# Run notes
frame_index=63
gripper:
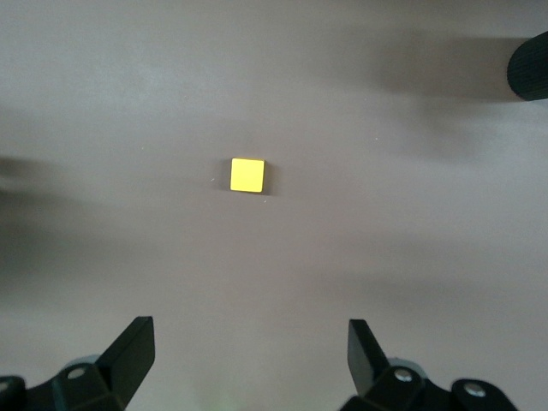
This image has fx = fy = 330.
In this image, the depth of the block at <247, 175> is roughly 52.0 cm.
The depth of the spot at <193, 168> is 56.5 cm.
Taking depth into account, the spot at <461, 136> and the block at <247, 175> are 36.1 cm apart.
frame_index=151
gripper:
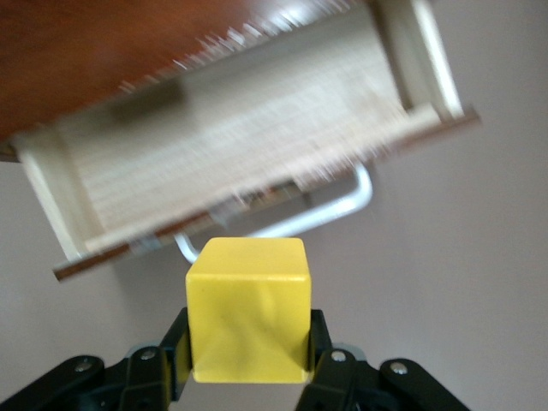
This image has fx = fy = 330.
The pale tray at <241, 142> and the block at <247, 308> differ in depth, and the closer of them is the block.
